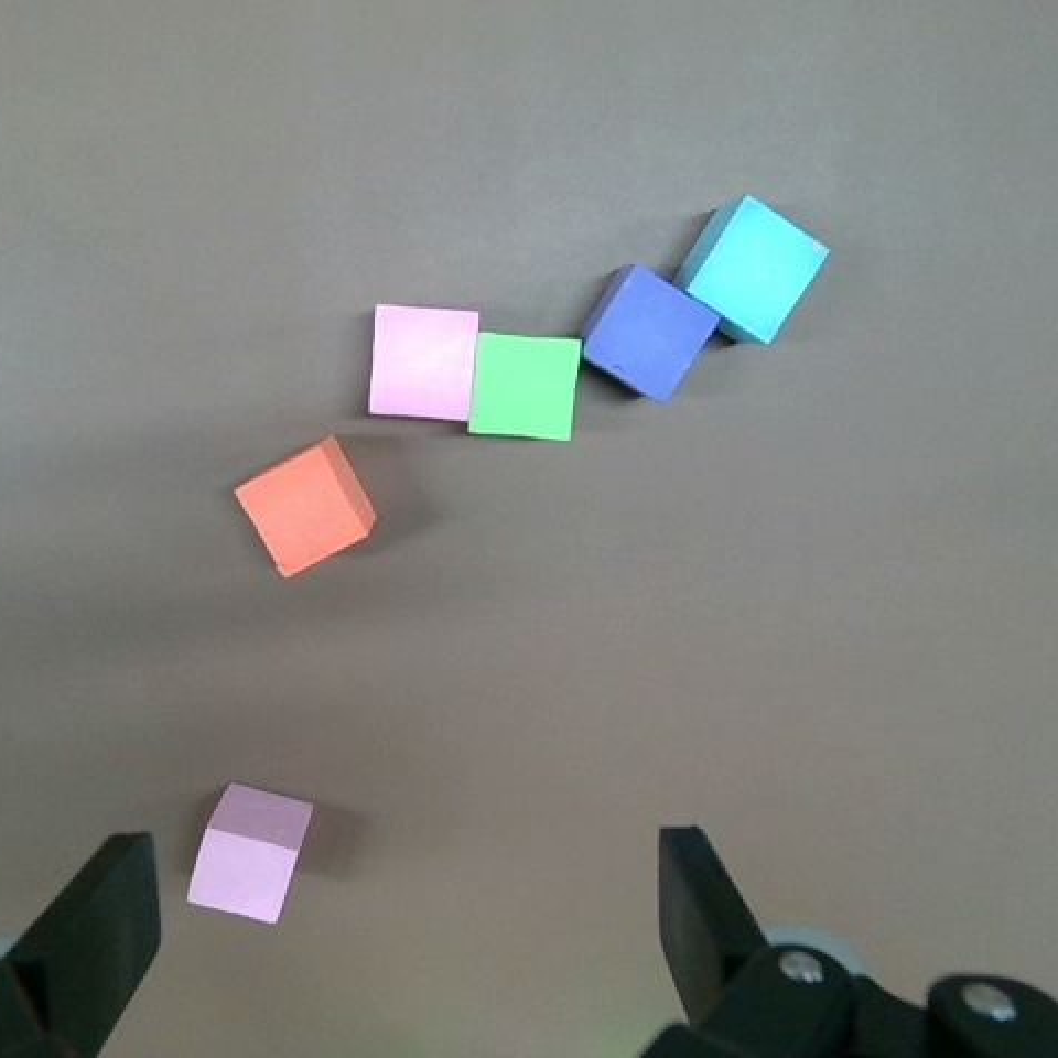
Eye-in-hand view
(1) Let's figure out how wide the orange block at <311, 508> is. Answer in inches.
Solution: I'd estimate 2.6 in.
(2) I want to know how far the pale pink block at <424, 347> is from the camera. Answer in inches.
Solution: 19.1 in.
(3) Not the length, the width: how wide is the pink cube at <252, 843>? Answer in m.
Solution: Something like 0.063 m.
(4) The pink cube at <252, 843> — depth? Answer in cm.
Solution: About 56.5 cm from the camera.
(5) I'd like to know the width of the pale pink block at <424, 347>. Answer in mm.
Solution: Somewhere near 57 mm.
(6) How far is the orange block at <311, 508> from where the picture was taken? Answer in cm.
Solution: Close to 50.8 cm.
